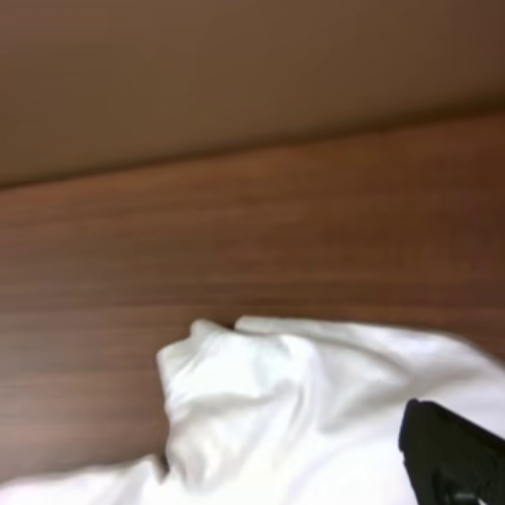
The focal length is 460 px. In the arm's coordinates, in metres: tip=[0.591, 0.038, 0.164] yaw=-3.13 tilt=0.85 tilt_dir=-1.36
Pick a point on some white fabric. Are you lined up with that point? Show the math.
White fabric: at (289, 390)
Spot straight below the gripper: (260, 435)
Offset right in the picture ≈ 0.017 m
Offset up in the picture ≈ 0.022 m
Picture right, in the arm's axes = (cos(yaw), sin(yaw)) = (cos(-3.13), sin(-3.13)) = (-1.000, -0.012)
Picture up, in the arm's axes = (-sin(yaw), cos(yaw)) = (0.012, -1.000)
Move = offset right × picture right + offset up × picture up = 0.017 × (-1.000, -0.012) + 0.022 × (0.012, -1.000) = (-0.017, -0.022) m
Goal = tip + move = (0.591, 0.038) + (-0.017, -0.022) = (0.574, 0.016) m
Length of the move = √((-0.017)² + (-0.022)²) = 0.028 m
Lined up (within 0.02 m)? 0.028 ≥ 0.02, so no
